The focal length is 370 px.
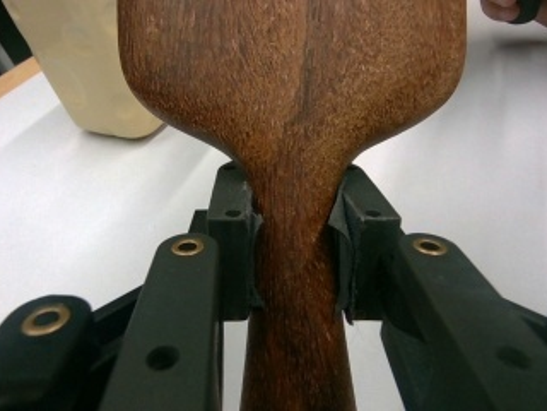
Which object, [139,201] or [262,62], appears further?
[139,201]

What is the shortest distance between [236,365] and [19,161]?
24.8 cm

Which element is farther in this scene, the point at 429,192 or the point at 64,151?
the point at 64,151

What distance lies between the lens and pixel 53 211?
24.4 cm

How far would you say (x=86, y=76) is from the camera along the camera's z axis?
24.5 cm

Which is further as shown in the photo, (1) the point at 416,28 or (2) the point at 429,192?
(2) the point at 429,192

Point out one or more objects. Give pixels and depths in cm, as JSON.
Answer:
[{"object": "cream cup", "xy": [82, 69], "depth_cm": 24.2}]

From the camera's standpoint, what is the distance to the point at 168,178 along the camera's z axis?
10.04 inches

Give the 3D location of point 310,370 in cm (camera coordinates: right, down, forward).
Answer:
(0.8, 3.7, 8.3)

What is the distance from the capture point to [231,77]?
0.089 m

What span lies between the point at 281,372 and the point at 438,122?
0.239 meters

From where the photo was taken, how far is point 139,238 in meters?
0.221

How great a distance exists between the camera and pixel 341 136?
0.089m

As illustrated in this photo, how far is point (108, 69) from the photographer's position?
23.8 cm

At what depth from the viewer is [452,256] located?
0.074m

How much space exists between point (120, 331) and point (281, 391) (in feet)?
0.122

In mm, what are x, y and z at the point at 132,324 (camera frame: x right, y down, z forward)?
(-22, 18, 57)

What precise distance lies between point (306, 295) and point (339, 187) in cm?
2.8
